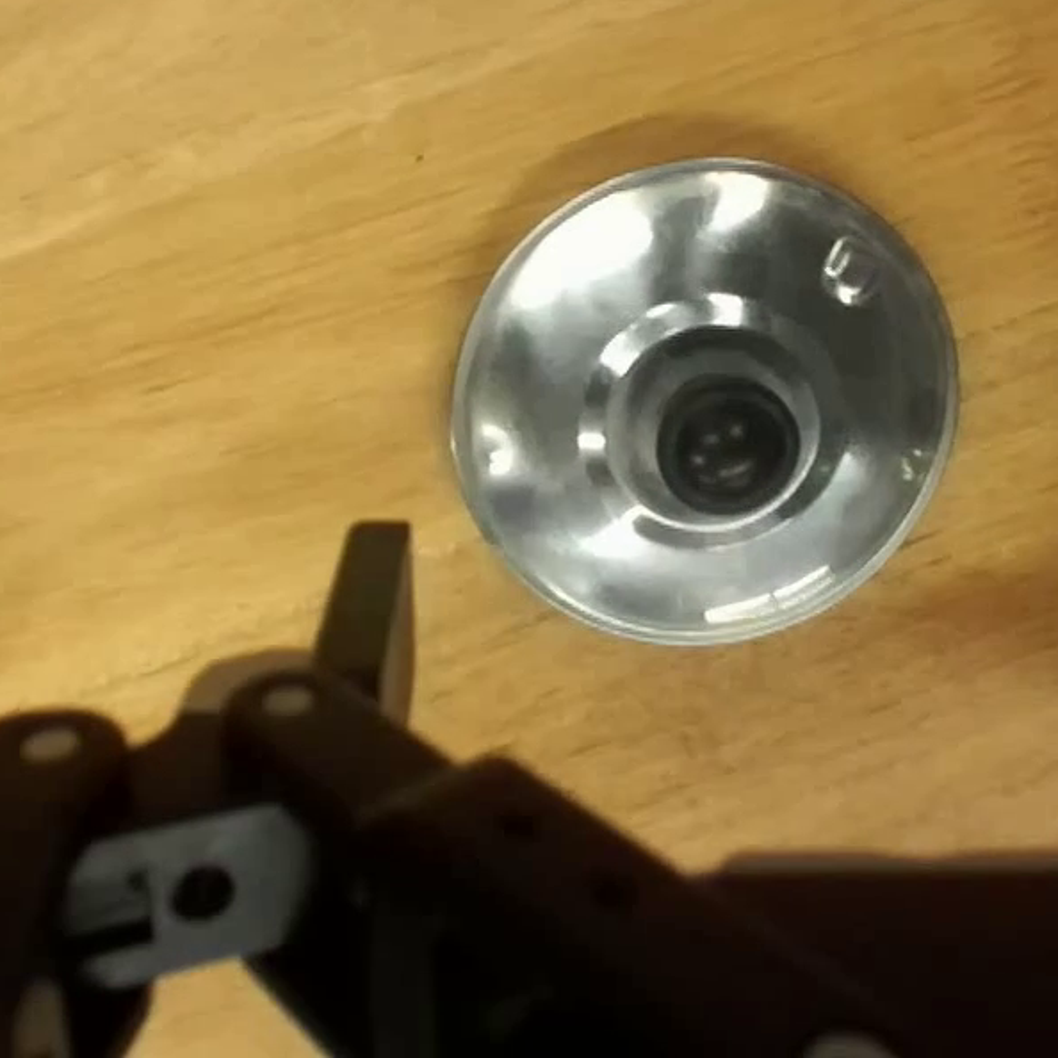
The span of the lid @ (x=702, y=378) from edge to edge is 9 centimeters.
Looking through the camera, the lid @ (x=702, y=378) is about 23 centimeters away.
